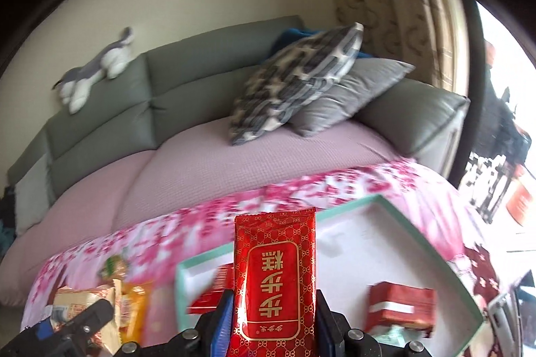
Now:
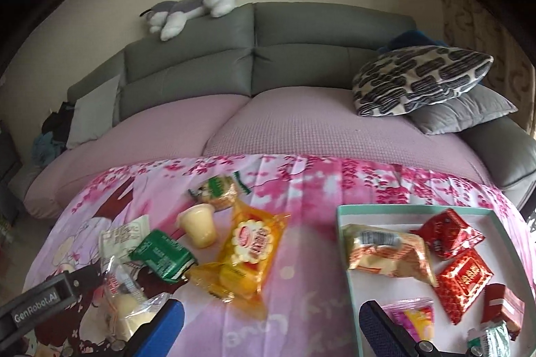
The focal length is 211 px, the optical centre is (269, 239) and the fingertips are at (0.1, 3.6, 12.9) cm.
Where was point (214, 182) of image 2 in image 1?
[109, 262]
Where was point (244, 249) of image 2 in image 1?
[117, 318]
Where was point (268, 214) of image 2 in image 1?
[136, 284]
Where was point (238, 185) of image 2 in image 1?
[123, 261]
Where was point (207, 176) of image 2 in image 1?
[109, 254]
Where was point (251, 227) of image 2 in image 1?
[119, 302]
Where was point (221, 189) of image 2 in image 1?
[113, 268]
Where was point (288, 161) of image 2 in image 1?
[164, 223]
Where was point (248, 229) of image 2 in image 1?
[120, 302]
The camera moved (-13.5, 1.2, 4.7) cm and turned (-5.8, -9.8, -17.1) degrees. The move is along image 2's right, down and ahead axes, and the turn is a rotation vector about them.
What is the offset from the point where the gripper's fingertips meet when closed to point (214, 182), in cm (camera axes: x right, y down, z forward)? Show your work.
Match in image 1: (109, 262)
Lens distortion: too large to triangulate
Depth ≈ 26.4 cm
Right of the camera ≈ -7.3 cm
Down from the camera ≈ -7.5 cm
From the fingertips = (right, down, depth) - fingertips = (-7.3, -7.5, 26.4) - (0.1, 3.6, 12.9) = (-7.4, -11.1, 13.5) cm
Is that point where the fingertips would close? no
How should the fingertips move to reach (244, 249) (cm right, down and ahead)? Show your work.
Match in image 1: (117, 318)
Lens distortion: too large to triangulate
Depth ≈ 16.7 cm
Right of the camera = (x - centre x) · depth / focal length = (244 - 269) · 16.7 / 211 = -2.0 cm
Down from the camera = (y - centre y) · depth / focal length = (249 - 239) · 16.7 / 211 = 0.8 cm
From the fingertips = (right, down, depth) - fingertips = (-2.0, 0.8, 16.7) - (0.1, 3.6, 12.9) = (-2.1, -2.8, 3.8) cm
Is that point where the fingertips would close? no
